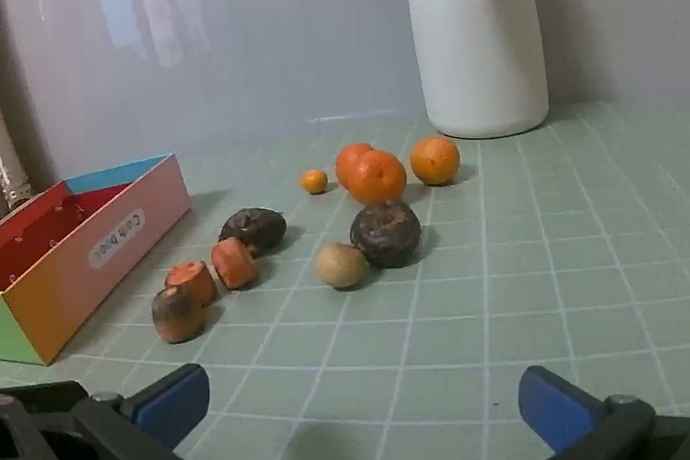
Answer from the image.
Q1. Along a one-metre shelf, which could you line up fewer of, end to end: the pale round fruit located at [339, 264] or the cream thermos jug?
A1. the cream thermos jug

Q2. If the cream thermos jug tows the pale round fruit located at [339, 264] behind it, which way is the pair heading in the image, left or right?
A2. right

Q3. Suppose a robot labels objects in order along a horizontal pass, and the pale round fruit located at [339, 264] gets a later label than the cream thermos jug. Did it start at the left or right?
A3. right

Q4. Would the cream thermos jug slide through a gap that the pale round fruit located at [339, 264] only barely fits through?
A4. no

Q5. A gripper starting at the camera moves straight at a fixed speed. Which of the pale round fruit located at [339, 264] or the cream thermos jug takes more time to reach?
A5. the cream thermos jug

